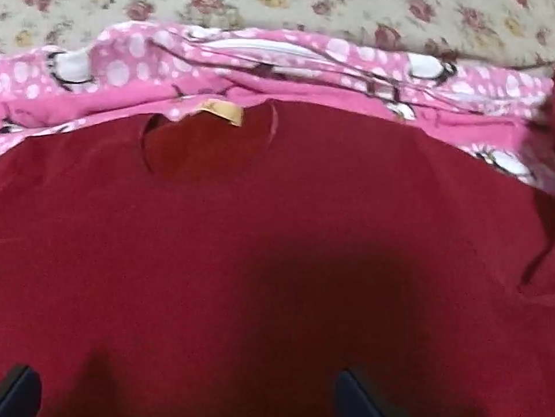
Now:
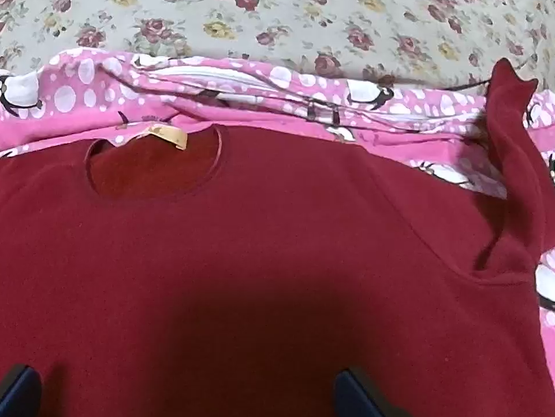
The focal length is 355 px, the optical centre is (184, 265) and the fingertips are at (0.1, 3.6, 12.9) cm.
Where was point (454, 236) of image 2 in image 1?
[505, 240]
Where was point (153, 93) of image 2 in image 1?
[207, 66]
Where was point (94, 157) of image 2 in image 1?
[149, 132]
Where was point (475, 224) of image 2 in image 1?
[529, 226]
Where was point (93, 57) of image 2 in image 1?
[143, 31]
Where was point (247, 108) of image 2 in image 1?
[305, 81]
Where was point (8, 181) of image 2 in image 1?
[64, 157]
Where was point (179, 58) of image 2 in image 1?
[232, 30]
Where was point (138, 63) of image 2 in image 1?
[190, 36]
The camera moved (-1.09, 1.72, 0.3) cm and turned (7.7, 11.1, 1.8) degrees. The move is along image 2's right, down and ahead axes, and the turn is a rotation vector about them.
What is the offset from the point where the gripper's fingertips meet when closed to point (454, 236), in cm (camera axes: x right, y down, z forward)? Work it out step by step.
In image 1: (505, 240)
Lens distortion: too large to triangulate
Depth ≈ 16.1 cm
Right of the camera ≈ 15.6 cm
Down from the camera ≈ -1.7 cm
From the fingertips = (right, down, depth) - fingertips = (15.6, -1.7, 16.1) - (0.1, 3.6, 12.9) = (15.5, -5.3, 3.2) cm
Between the fingers? no
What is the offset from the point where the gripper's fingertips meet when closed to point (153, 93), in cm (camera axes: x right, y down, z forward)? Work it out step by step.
In image 1: (207, 66)
Lens distortion: too large to triangulate
Depth ≈ 27.5 cm
Right of the camera ≈ -2.7 cm
Down from the camera ≈ -14.6 cm
From the fingertips = (right, down, depth) - fingertips = (-2.7, -14.6, 27.5) - (0.1, 3.6, 12.9) = (-2.8, -18.2, 14.6) cm
Between the fingers? no
